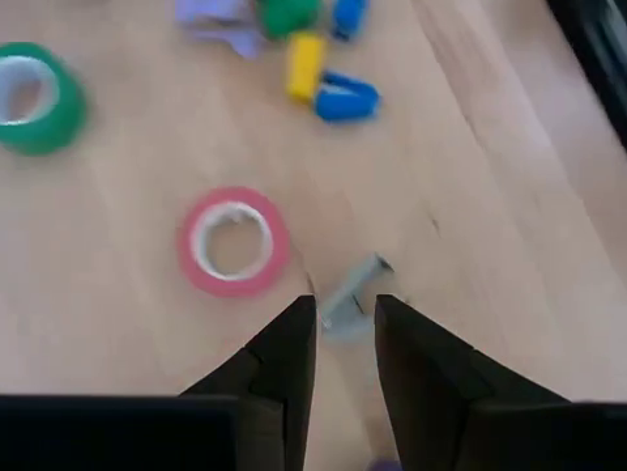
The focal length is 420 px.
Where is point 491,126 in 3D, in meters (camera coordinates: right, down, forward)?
(0.118, -0.073, 0.284)

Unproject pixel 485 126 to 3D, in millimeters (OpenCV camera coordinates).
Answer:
(114, -72, 283)

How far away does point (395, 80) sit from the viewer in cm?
28.3

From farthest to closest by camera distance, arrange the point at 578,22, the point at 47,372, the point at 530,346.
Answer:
the point at 578,22
the point at 530,346
the point at 47,372

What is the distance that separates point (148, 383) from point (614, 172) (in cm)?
32.7

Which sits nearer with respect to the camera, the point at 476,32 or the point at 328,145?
the point at 328,145

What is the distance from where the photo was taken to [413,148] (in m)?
0.277

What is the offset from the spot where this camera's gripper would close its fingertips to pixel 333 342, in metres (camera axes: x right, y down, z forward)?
(0.004, 0.043, 0.143)

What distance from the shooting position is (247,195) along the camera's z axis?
240 millimetres

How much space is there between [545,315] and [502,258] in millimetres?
44

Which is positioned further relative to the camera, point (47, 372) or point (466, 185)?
point (466, 185)

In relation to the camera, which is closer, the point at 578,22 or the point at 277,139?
the point at 277,139

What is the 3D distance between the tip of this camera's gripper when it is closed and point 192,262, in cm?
14.3

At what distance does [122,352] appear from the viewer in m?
0.241

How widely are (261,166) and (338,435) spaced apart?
167 millimetres

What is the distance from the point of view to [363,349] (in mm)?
253

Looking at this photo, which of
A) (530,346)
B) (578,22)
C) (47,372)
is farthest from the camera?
(578,22)

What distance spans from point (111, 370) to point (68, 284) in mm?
57

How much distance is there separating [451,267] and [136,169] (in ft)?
0.673

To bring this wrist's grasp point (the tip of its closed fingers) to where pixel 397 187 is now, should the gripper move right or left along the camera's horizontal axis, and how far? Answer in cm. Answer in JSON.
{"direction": "right", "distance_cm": 4.6}

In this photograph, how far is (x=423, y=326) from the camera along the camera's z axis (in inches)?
3.39

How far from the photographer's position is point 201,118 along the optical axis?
0.878 ft

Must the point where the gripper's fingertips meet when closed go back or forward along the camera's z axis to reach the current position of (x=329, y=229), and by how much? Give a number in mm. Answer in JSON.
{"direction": "forward", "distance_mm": 154}

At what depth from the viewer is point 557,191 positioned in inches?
11.04

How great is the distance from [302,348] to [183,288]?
19.2 centimetres

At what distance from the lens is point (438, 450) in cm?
6.7

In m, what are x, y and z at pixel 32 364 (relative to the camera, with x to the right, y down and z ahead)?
(-0.162, 0.074, 0.236)
